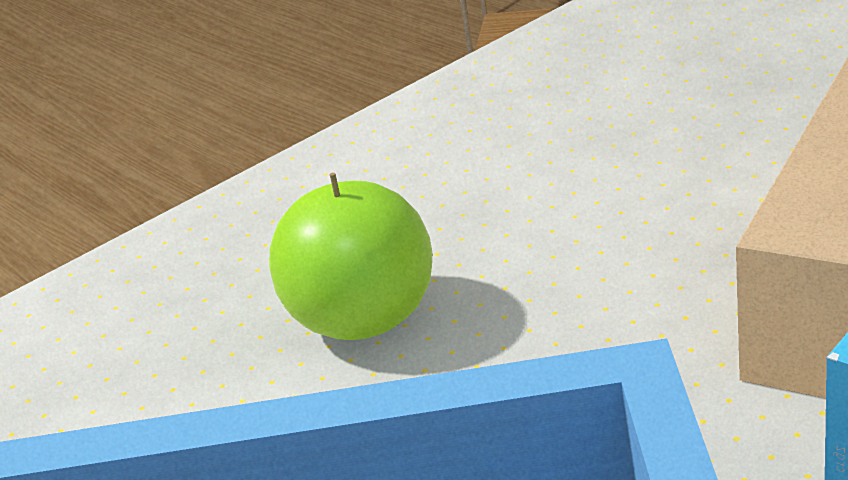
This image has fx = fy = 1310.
Which is the more distant of the spot at (233, 182) and the spot at (106, 153)?
1. the spot at (233, 182) 2. the spot at (106, 153)
2. the spot at (106, 153)
How far is the spot at (329, 8) to the spot at (506, 116)?
1. 188 cm 2. 283 cm
1. 188 cm
How far away from the viewer does the spot at (506, 116) sit?
1. 32 cm 2. 70 cm
2. 70 cm
